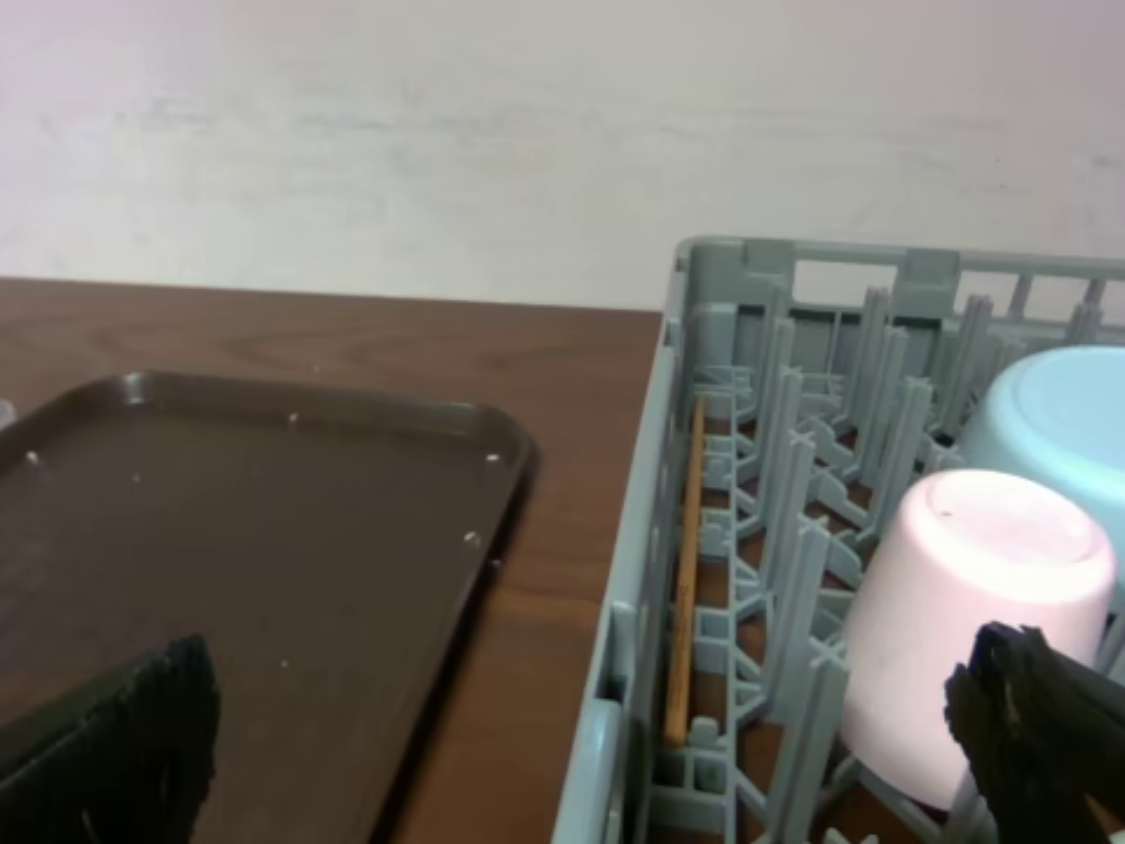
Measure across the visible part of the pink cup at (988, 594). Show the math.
Real span ≈ 10.2 cm
Edge pixels: (894, 784), (1042, 488)
Apparent span = √((1042 − 894)² + (784 − 488)²) = 331 px
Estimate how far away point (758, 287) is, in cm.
47.2
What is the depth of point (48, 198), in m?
0.645
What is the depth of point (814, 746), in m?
0.211
